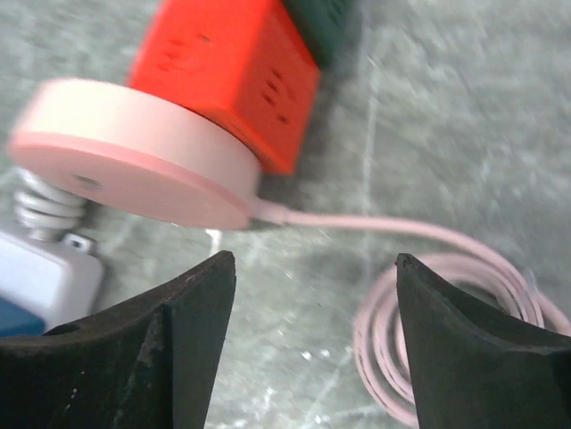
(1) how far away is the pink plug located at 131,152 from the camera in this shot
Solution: About 14.4 centimeters
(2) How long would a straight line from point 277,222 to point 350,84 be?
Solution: About 9.1 centimeters
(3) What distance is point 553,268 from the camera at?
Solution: About 18.7 centimeters
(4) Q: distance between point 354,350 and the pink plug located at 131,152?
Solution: About 14.7 centimeters
